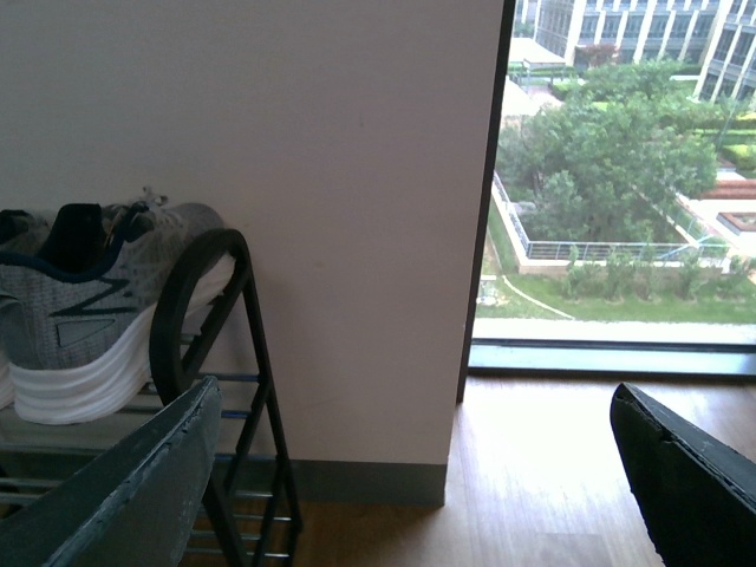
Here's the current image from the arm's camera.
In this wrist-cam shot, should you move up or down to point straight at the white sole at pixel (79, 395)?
down
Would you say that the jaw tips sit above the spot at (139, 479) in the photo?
Yes
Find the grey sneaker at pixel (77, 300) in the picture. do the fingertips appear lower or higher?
Lower
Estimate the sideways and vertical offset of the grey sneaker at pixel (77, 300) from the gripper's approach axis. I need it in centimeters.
left: 20.0 / down: 8.5
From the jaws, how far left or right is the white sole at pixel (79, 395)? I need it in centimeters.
left: 20.1
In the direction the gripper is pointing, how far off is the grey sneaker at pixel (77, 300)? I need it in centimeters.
17.6
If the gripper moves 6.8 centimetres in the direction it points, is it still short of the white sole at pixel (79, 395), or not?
Yes
